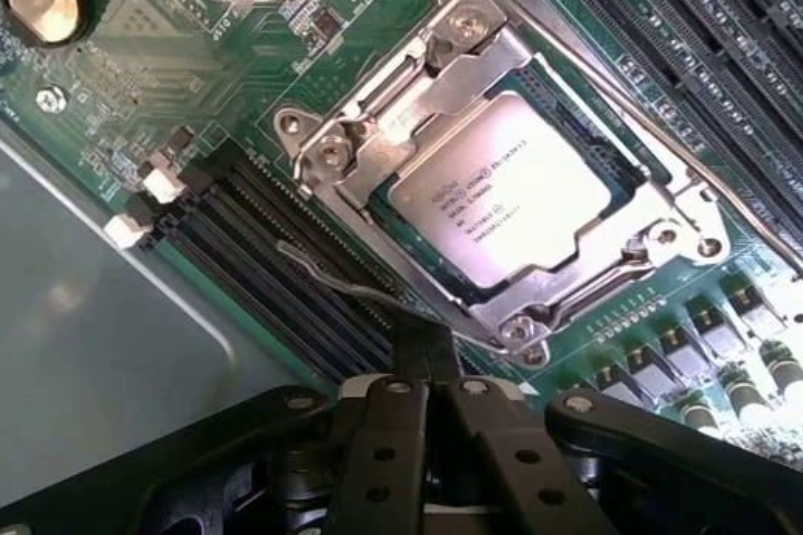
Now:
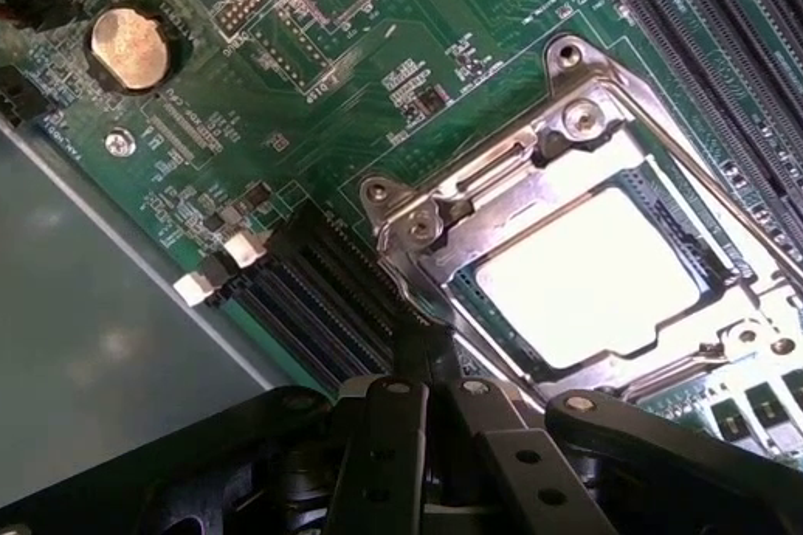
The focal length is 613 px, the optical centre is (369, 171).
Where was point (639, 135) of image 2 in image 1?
[526, 35]
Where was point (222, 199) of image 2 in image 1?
[151, 146]
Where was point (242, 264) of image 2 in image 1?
[163, 201]
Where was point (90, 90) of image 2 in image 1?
[18, 50]
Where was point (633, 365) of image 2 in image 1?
[559, 278]
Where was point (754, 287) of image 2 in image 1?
[669, 187]
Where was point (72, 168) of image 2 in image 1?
[12, 130]
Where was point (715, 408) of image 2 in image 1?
[655, 322]
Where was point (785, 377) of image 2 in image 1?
[720, 282]
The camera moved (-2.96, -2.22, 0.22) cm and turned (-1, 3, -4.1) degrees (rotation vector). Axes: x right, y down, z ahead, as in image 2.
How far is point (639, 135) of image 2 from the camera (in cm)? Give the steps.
Match in image 1: (526, 35)
Lens distortion: small
Without the rotation = (526, 35) rotated by (1, -3, 4.1) degrees = (502, 36)
Disparity in x = 502 - 639 = -137 px
Pixels from centre = 502 - 369 = 133 px
Depth = (focal length × move right - pixels from centre × move ahead) / disparity = (613 × (-2.96) - 133 × 0.22) / (-137) = (-1814.48 - 29.26) / (-137) = -1843.74 / (-137) = 13.5 cm
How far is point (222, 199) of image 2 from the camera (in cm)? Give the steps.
Match in image 1: (151, 146)
Lens distortion: small
Without the rotation = (151, 146) rotated by (1, -3, 4.1) degrees = (117, 118)
Disparity in x = 117 - 222 = -105 px
Pixels from centre = 117 - 369 = -252 px
Depth = (focal length × move right - pixels from centre × move ahead) / disparity = (613 × (-2.96) - (-252) × 0.22) / (-105) = (-1814.48 - (-55.44)) / (-105) = -1759.04 / (-105) = 16.8 cm
